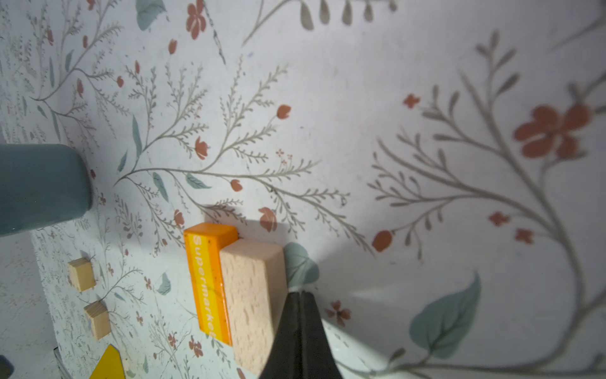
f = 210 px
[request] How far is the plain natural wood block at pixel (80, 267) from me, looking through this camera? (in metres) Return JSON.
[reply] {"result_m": 0.25}
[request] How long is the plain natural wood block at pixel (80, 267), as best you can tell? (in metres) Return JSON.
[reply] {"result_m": 0.04}
